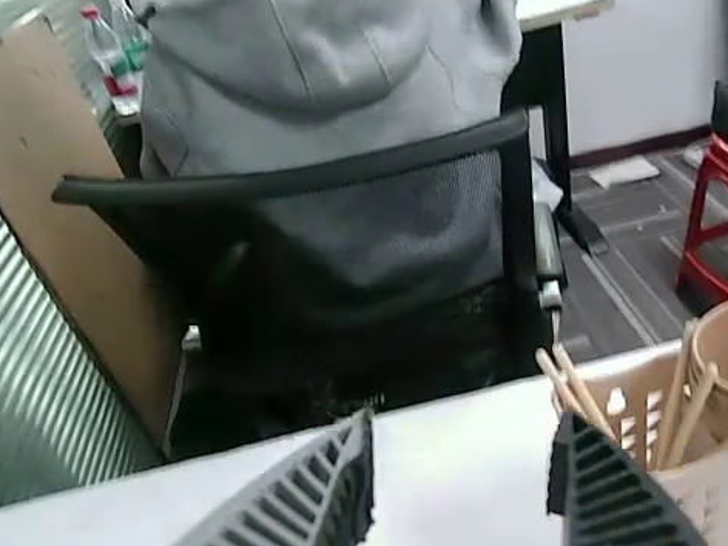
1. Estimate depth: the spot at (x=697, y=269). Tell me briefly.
In camera coordinates, the spot at (x=697, y=269) has a depth of 68.8 in.
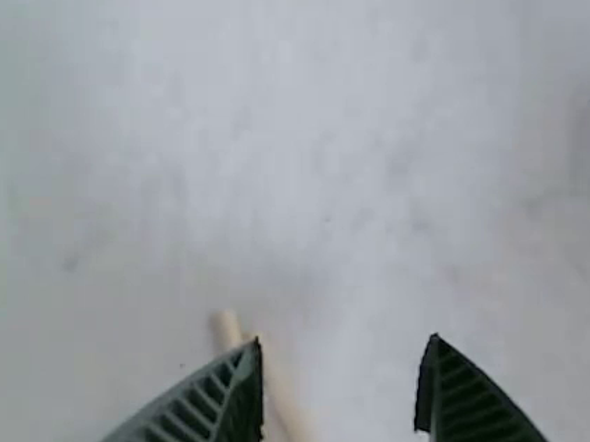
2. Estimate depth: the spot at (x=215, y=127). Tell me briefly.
In camera coordinates, the spot at (x=215, y=127) has a depth of 6.5 in.
